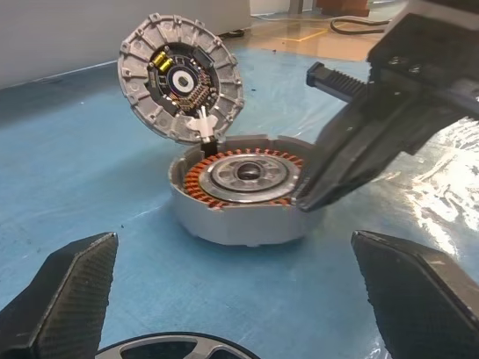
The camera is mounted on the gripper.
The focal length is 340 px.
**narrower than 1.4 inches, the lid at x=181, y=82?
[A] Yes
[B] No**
B

